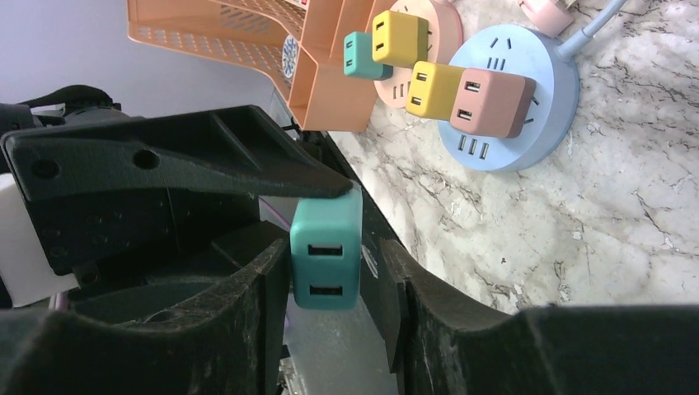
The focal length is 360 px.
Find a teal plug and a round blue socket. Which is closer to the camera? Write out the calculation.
Teal plug: pixel (326, 226), depth ≈ 12.5 cm
Round blue socket: pixel (510, 49), depth ≈ 25.0 cm
Depths: 12.5 < 25.0
Closer to the camera: teal plug
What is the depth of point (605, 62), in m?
0.224
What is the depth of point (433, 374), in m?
0.061
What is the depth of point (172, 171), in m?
0.139
